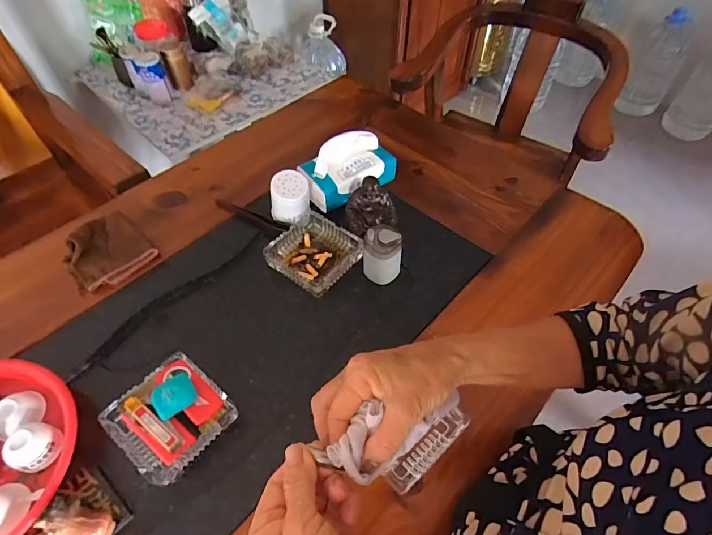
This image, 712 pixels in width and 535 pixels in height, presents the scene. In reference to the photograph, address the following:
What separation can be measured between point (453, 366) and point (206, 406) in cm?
34.4

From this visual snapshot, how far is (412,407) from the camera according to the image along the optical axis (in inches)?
11.29

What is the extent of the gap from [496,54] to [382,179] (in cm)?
188.8

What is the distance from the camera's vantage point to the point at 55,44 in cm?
131.4

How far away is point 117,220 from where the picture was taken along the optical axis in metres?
0.72

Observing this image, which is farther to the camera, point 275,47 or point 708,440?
point 275,47

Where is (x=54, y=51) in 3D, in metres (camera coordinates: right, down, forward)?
(-0.908, -0.646, 1.320)

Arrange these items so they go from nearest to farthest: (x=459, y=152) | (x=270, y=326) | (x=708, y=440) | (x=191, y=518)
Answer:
(x=708, y=440)
(x=191, y=518)
(x=270, y=326)
(x=459, y=152)

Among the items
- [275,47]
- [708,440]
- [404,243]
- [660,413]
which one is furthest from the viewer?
[275,47]

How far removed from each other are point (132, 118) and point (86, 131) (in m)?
0.21

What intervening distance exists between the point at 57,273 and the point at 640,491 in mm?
775

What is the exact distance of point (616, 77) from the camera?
1.09 metres

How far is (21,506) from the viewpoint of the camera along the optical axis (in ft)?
1.49

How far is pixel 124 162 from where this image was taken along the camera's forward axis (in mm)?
927

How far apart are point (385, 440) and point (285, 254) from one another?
45.5 cm

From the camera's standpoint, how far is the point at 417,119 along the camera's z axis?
0.90 m

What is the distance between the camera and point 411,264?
689 millimetres

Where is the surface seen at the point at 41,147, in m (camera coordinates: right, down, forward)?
(-0.992, -0.376, 1.369)

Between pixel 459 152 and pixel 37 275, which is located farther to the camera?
pixel 459 152

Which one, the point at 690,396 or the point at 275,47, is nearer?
the point at 690,396

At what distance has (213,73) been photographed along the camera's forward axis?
1313 millimetres

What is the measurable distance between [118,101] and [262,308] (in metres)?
1.00

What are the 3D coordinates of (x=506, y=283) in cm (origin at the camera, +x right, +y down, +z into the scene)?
(23.4, 2.6, 63.4)
